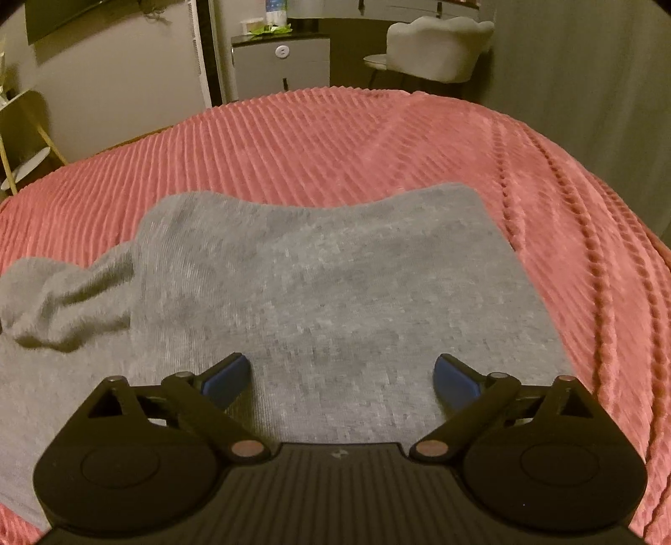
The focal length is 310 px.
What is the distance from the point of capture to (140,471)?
0.04m

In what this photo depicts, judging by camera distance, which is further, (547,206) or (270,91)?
(270,91)

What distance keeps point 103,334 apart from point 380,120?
38.9 centimetres

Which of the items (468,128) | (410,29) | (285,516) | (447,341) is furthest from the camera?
(410,29)

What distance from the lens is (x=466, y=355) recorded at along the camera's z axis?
152 mm

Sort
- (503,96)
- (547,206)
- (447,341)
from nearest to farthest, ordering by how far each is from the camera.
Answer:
(447,341), (547,206), (503,96)

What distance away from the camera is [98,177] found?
1.013ft

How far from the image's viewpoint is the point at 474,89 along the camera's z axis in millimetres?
1210

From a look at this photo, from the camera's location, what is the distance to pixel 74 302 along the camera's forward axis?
17.2 cm

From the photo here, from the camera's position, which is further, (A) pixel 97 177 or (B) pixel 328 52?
(B) pixel 328 52

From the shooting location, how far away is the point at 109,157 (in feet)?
1.14

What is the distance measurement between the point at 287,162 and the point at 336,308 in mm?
207

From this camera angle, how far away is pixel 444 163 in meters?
0.32

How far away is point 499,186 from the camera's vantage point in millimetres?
293

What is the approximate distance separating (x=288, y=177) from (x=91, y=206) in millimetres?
239

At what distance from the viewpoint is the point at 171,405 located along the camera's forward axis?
0.07 metres

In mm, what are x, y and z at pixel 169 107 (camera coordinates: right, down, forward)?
(-944, -978, 1320)

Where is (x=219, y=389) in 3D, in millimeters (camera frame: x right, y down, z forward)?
(-43, 37, 101)

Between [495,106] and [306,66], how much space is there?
0.87m

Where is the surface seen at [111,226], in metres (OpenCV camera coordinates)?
(-0.225, -0.058, 0.241)

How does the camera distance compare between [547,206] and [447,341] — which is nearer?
[447,341]

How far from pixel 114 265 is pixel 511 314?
0.28 metres

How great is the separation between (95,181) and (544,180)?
0.59m
